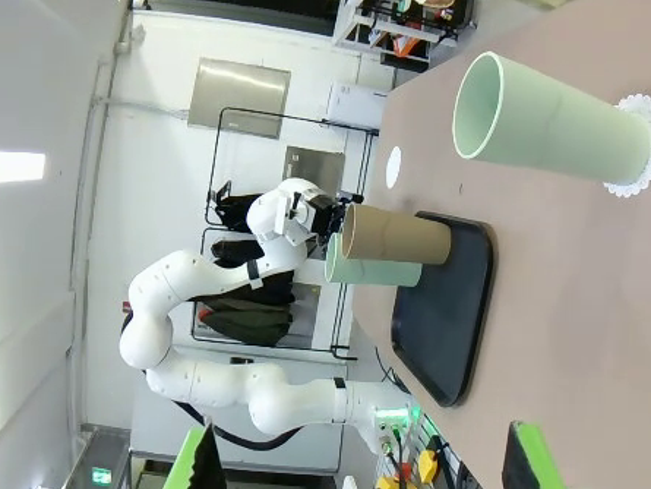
Measured from the camera, the farther of the point at (44, 447) and the point at (237, 122) is the point at (237, 122).
A straight line from the point at (207, 330) to the point at (600, 464) would be 442 cm long.
Straight-line distance, the point at (237, 122) to the point at (44, 447): 315 cm.
